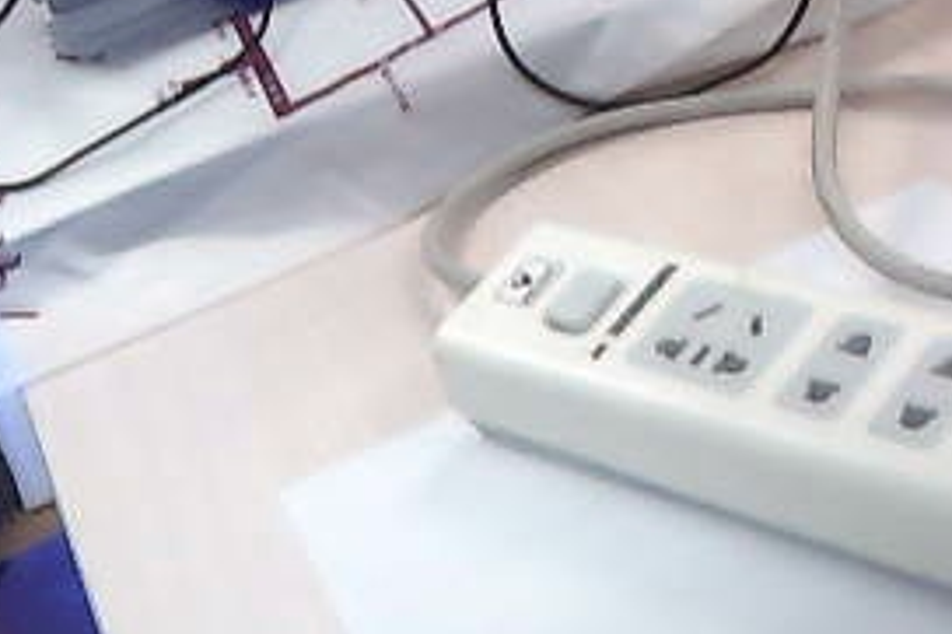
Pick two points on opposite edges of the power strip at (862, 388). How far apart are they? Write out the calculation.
Real size ≈ 6.0 cm
Opposite edges: (826, 541), (883, 302)
Size in the image = √((883 - 826)² + (541 - 302)²) = 246 px
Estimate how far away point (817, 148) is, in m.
0.444
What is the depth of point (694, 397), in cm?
38.0
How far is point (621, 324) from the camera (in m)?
0.405
